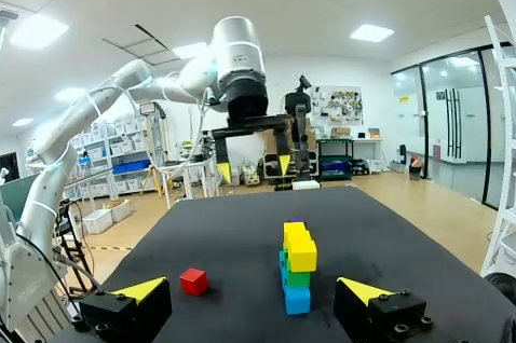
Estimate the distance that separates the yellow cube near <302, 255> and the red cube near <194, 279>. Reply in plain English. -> The distance separating the yellow cube near <302, 255> and the red cube near <194, 279> is roughly 6.6in.
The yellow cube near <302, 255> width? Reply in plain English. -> The width of the yellow cube near <302, 255> is 1.3in.
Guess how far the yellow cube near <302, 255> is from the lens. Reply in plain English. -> The yellow cube near <302, 255> is at a depth of 10.3in.
